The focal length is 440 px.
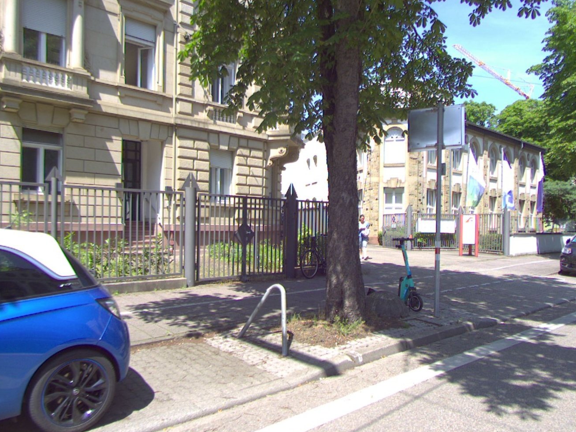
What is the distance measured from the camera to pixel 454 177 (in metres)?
28.8

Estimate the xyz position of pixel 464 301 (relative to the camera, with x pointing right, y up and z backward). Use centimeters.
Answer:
(351, -165, -891)

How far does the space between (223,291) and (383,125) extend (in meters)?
4.32

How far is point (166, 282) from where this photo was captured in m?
8.72

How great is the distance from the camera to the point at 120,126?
14100mm

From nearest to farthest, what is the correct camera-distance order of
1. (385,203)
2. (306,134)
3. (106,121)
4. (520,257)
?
(306,134)
(106,121)
(520,257)
(385,203)

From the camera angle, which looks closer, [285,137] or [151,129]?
[151,129]

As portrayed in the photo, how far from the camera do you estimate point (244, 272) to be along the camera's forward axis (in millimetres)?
10245

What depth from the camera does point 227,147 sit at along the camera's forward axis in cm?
1676

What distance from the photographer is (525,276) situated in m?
13.2

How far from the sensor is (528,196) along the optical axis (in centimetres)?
3733

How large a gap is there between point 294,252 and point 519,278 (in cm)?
672

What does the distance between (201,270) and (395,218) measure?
14.2 metres

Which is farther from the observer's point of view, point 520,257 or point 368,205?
point 368,205

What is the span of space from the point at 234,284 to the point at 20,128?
8.08 metres

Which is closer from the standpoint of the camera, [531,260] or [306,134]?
[306,134]

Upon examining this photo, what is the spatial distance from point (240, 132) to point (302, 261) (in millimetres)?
7674

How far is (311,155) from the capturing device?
38832 mm

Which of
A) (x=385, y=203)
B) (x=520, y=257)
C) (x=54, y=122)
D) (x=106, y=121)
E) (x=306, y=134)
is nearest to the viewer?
(x=306, y=134)

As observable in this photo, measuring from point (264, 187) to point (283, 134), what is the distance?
86.0 inches

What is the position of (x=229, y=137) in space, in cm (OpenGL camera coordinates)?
(-225, 292, -1684)

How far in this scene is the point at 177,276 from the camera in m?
9.09

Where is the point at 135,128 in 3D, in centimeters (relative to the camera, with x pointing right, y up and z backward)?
(-511, 283, -1442)
